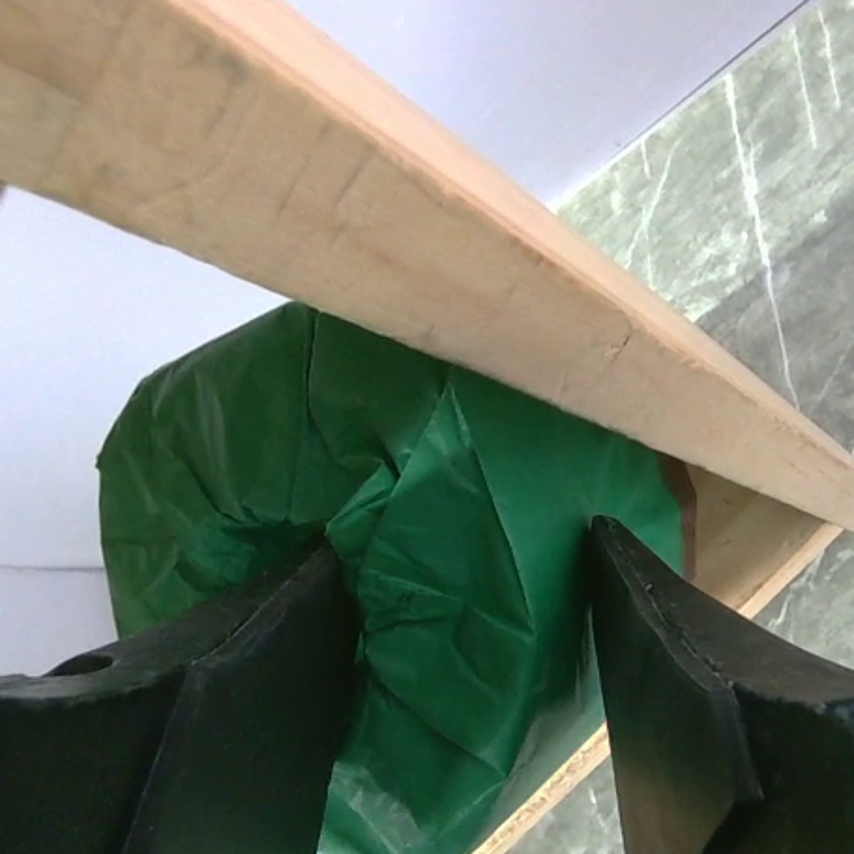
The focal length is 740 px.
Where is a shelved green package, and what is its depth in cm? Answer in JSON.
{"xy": [452, 487], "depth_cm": 11.9}
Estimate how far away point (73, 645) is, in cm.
79.3
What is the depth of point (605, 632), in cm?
12.3
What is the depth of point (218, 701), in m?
0.075
